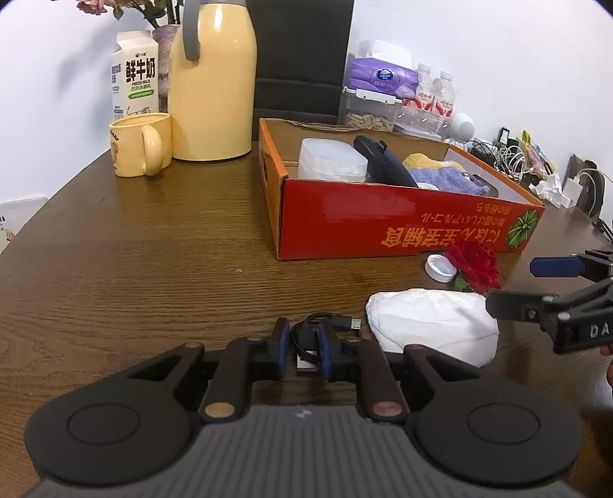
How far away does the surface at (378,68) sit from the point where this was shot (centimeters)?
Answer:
It's about 44.8 centimeters away.
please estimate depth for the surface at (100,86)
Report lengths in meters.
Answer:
0.466 meters, roughly.
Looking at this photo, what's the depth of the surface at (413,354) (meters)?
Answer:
Looks like 0.088 meters.
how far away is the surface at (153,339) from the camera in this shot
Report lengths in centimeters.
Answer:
The surface at (153,339) sits about 15.6 centimeters away.
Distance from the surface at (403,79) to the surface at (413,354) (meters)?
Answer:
Around 0.544 meters.
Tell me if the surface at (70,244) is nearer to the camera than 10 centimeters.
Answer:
No
